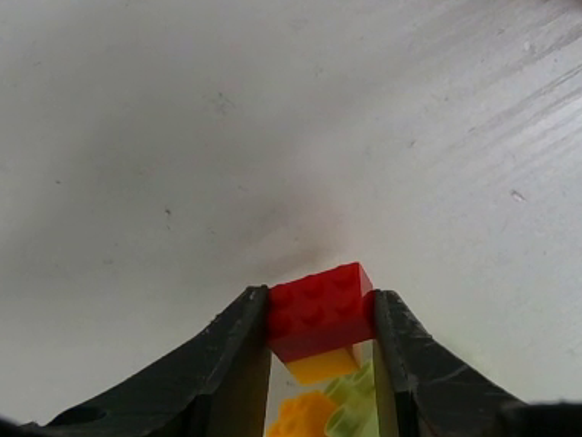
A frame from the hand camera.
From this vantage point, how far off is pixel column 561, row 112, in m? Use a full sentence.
The distance from the camera to pixel column 561, row 112 is 0.147 meters.
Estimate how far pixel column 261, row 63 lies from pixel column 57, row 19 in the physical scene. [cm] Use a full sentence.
The actual distance between pixel column 57, row 19 and pixel column 261, row 63 is close to 4.6 centimeters.
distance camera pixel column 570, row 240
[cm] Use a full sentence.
Pixel column 570, row 240 has a depth from the camera of 16.5 centimeters.
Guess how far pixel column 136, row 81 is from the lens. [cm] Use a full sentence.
The camera sees pixel column 136, row 81 at a depth of 14.4 centimeters.
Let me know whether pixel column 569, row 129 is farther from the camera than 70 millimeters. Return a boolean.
True
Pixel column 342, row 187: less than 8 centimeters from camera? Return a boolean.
False
